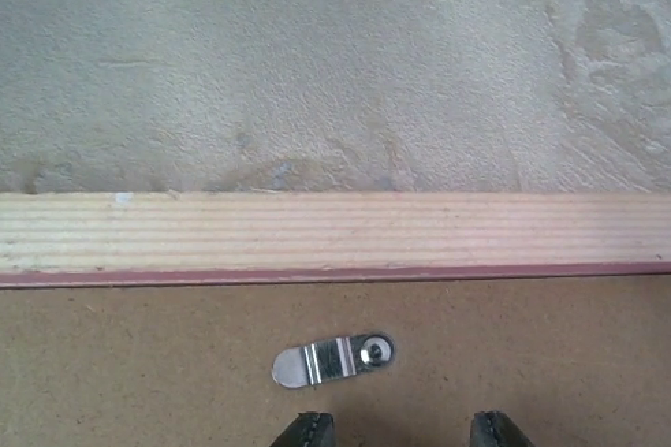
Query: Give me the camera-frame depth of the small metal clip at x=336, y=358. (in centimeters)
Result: 10.6 cm from the camera.
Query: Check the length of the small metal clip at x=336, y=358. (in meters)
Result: It's 0.025 m long.
